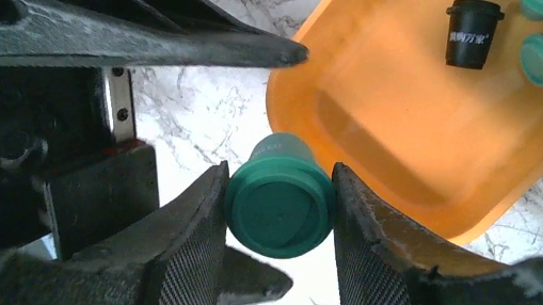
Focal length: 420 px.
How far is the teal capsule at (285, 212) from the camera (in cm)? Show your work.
Actual span: about 3.2 cm
Opposite edges: (249, 159), (311, 249)
Span in pixels = sqrt((311 - 249)^2 + (249 - 159)^2) = 109 px
Depth = focal length * actual span / span in pixels = 420 * 3.2 / 109 = 12.3 cm
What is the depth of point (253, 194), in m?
0.12
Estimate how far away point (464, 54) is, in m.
0.27
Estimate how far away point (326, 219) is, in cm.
11.0
